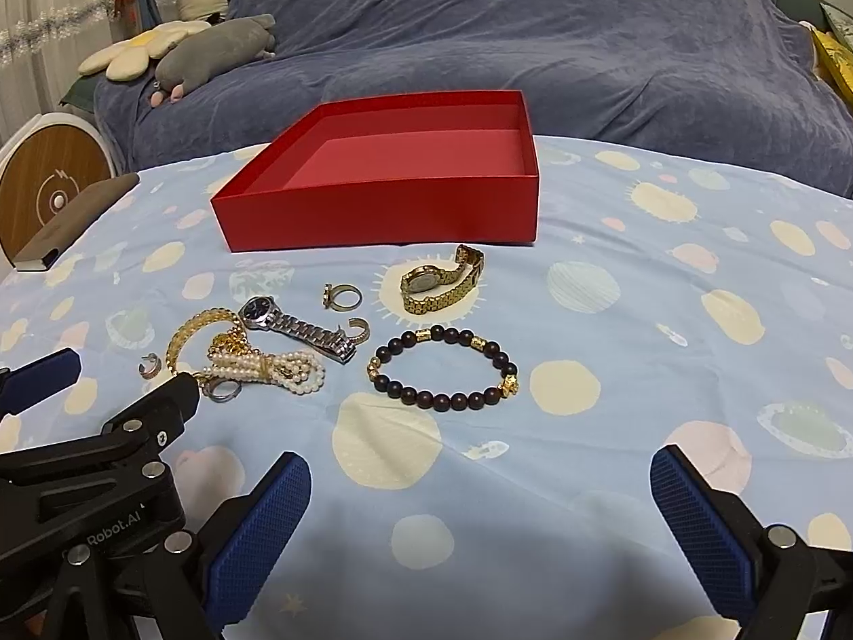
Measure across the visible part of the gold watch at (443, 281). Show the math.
Real size ≈ 2.5 cm
Edges: (436, 266), (455, 303)
Size in the image = √((455 − 436)² + (303 − 266)²) = 42 px
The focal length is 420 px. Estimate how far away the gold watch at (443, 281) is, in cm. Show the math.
Distance = focal length × real size / size in the image = 420 × 2.5 / 42 = 25.0 cm
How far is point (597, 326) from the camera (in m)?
0.229
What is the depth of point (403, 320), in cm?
23.5
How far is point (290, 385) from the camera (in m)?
0.196
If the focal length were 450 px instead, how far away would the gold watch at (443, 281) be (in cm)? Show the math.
Distance = focal length × real size / size in the image = 450 × 2.5 / 42 = 26.8 cm
